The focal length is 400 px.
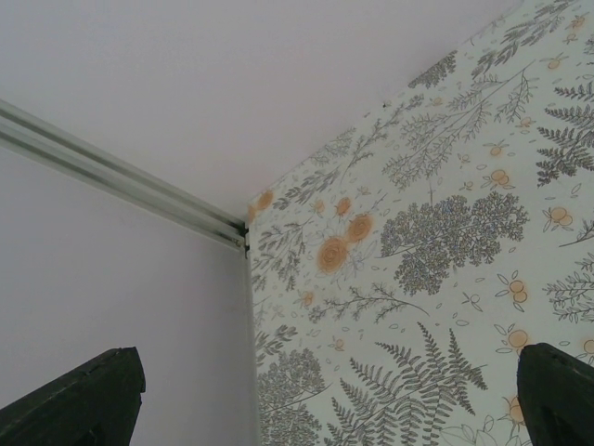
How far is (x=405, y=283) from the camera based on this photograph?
347mm

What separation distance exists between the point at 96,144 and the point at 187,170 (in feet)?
0.340

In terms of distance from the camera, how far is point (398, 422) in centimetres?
30.3

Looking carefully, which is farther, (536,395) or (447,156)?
(447,156)

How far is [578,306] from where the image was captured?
0.250 meters

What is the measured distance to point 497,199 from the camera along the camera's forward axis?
1.041ft

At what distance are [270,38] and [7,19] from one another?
0.731 feet

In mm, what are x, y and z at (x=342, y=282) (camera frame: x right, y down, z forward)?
(46, 59, 395)

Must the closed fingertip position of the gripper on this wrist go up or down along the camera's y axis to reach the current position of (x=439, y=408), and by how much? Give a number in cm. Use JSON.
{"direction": "down", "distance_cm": 10.1}

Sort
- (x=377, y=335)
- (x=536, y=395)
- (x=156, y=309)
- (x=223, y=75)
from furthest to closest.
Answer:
1. (x=156, y=309)
2. (x=223, y=75)
3. (x=377, y=335)
4. (x=536, y=395)

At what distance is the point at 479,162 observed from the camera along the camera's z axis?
0.342 meters

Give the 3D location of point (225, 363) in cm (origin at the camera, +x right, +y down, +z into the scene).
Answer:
(-8.2, 16.2, 46.8)

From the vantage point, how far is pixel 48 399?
0.230ft

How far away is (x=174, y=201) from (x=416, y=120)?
1.020ft

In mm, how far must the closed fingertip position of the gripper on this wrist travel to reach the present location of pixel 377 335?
266

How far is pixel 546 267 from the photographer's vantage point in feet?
0.894

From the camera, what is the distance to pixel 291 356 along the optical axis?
40.4cm

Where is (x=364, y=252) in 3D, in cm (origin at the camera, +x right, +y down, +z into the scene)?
(6.6, 2.9, 39.1)

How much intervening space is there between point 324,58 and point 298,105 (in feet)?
0.204

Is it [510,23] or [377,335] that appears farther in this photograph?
[510,23]

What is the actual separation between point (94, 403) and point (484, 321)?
0.907ft

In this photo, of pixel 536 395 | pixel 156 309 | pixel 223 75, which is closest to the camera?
pixel 536 395

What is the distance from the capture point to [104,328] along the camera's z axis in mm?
392

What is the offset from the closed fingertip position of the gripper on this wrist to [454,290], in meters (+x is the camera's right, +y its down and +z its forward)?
(0.118, 0.019, 0.218)

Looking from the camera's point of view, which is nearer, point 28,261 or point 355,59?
point 28,261

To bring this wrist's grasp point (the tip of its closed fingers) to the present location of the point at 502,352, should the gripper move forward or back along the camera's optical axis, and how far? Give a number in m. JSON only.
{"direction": "forward", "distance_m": 0.176}

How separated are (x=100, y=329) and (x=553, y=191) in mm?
410
